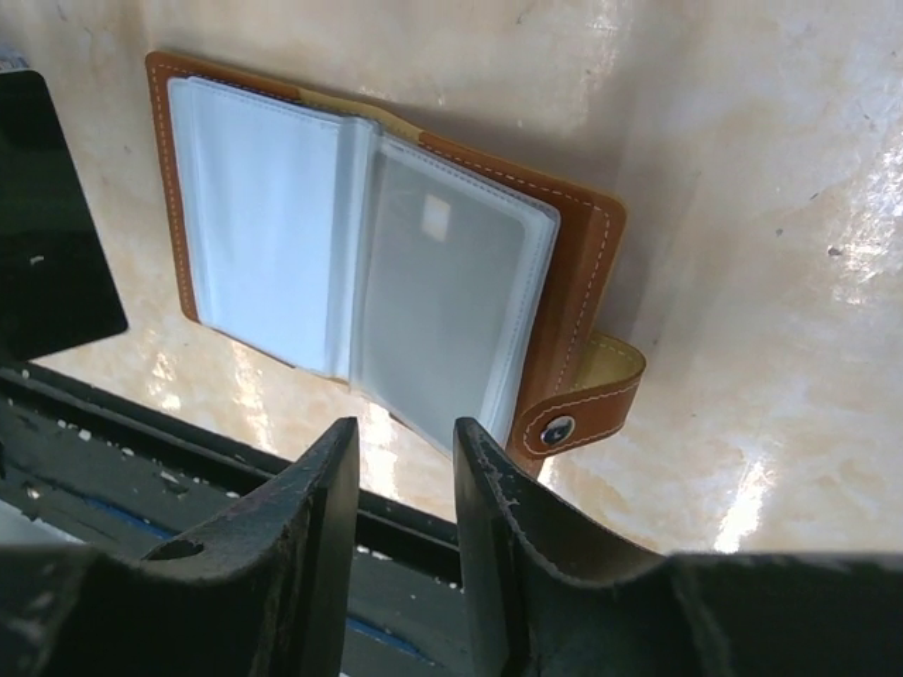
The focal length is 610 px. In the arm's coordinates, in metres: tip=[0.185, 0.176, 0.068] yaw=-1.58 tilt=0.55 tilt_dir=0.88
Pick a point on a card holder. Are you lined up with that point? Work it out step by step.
Card holder: pixel (515, 367)
Spot straight below the gripper: (458, 360)
Gap right in the image ≈ 0.017 m
Gap up in the image ≈ 0.004 m
Image right, in the arm's axes = (cos(yaw), sin(yaw)) = (cos(-1.58), sin(-1.58)) = (-0.009, -1.000)
Image up, in the arm's axes = (-sin(yaw), cos(yaw)) = (1.000, -0.009)
Move = gap right × image right + gap up × image up = 0.017 × (-0.009, -1.000) + 0.004 × (1.000, -0.009) = (0.004, -0.017) m
New position = tip + move = (0.185, 0.176) + (0.004, -0.017) = (0.189, 0.159) m
Distance to move = √(0.004² + (-0.017)²) = 0.017 m
Lined up (within 0.02 m)? 0.017 < 0.02, so yes
